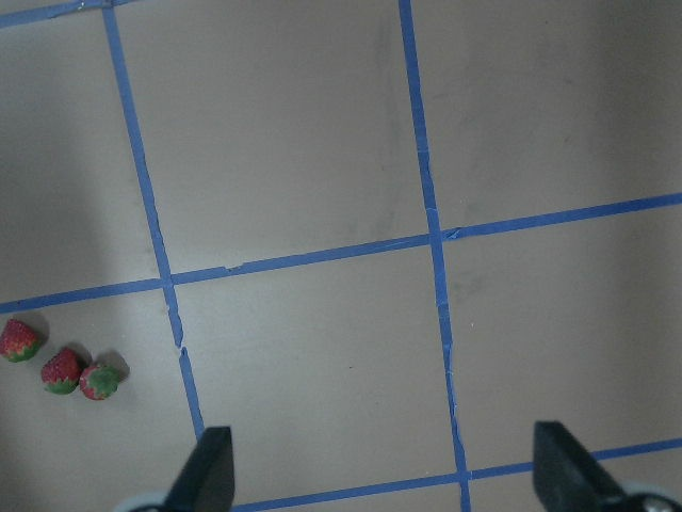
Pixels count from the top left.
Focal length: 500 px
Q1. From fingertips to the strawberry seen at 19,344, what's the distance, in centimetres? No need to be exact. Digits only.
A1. 40

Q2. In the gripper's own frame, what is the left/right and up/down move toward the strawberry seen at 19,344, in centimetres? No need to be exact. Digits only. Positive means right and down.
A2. (-30, 5)

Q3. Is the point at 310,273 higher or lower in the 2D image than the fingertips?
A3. higher

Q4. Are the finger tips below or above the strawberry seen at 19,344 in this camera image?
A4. below

